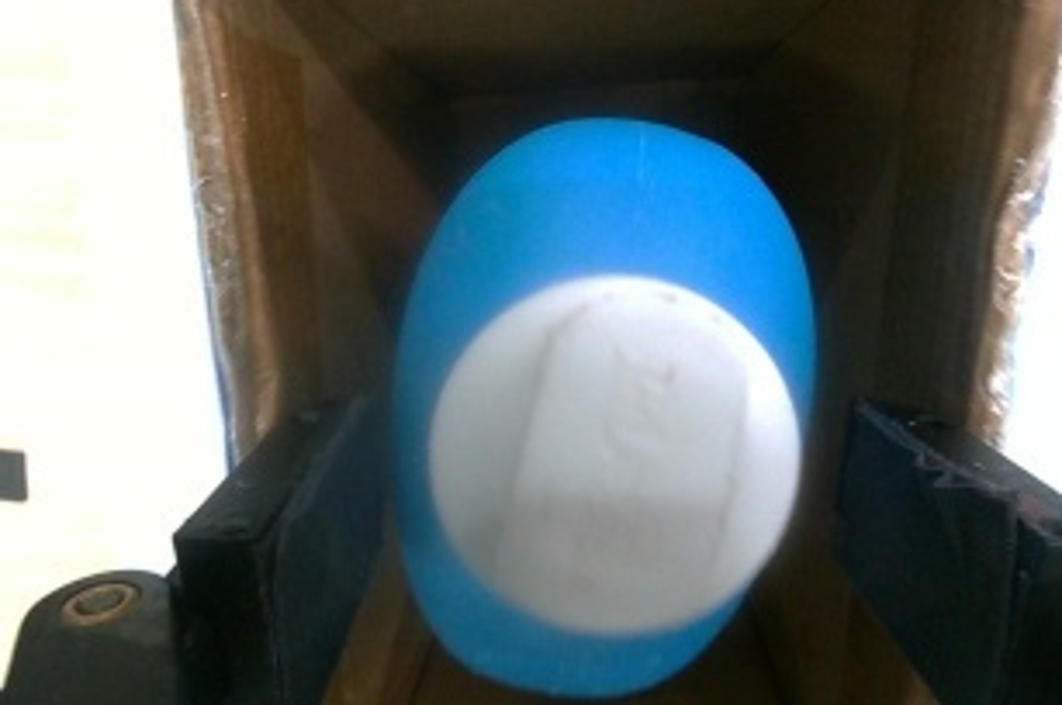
Is the box at 866,81 sitting left or right of the white cap at 617,444 in the photo?
[A] left [B] right

B

Is the box at 866,81 positioned nearer to the camera than the white cap at 617,444, or farther away from it? Choose closer or farther.
[A] closer [B] farther

B

To reach the box at 866,81, which vertical direction in the picture must the white cap at 617,444 travel?
[A] down [B] up

B

In terms of width, is the white cap at 617,444 smaller than 5 cm?
[A] Yes [B] No

A

